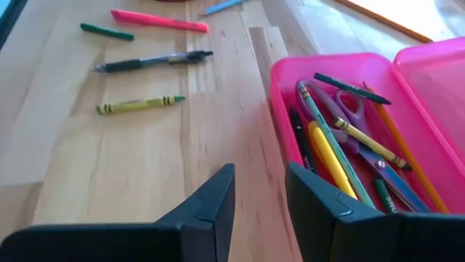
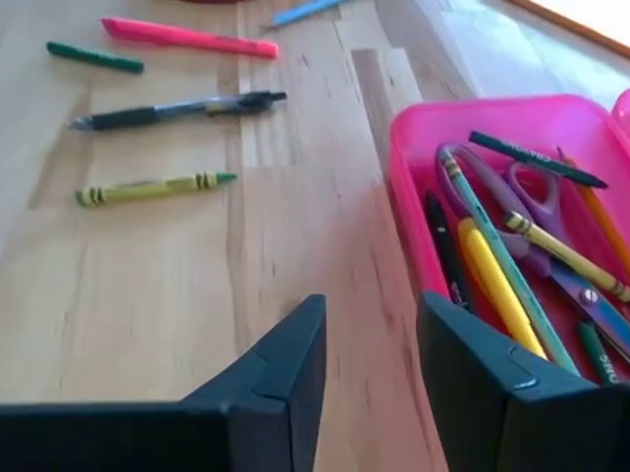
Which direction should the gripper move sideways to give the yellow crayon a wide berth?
right
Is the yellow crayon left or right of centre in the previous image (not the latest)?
left
